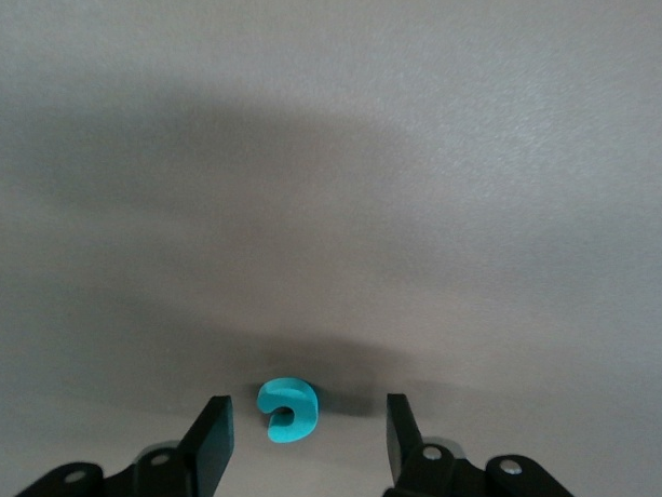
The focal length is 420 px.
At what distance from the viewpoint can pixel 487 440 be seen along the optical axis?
0.179 m

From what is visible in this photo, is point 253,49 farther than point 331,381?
No

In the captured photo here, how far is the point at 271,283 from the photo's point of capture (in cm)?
15.8

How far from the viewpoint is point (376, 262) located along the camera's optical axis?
156mm

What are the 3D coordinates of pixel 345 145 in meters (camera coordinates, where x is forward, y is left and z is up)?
(0.145, -0.005, 0.036)

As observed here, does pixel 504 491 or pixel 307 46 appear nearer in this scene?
pixel 504 491

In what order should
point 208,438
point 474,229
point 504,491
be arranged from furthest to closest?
1. point 474,229
2. point 208,438
3. point 504,491

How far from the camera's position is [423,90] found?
0.141 m

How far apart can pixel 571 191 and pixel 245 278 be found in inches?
4.89

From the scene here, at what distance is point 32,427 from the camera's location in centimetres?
17.1

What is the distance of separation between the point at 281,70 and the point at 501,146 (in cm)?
8.0

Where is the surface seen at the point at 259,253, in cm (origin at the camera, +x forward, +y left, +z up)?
(15.4, 2.6, -0.2)

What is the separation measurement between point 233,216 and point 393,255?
0.197ft

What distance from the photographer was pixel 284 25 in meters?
0.135

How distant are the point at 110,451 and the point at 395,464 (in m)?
0.124

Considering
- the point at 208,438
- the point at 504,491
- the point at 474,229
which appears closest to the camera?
the point at 504,491

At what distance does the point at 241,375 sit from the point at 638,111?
176mm

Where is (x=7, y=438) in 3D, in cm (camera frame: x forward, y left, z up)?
(17.2, 13.4, -7.9)

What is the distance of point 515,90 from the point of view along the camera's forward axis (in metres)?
0.142

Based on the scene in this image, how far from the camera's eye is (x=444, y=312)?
0.163m

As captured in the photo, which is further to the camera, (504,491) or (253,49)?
(253,49)

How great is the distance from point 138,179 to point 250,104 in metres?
0.047

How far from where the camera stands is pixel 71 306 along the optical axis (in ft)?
0.519
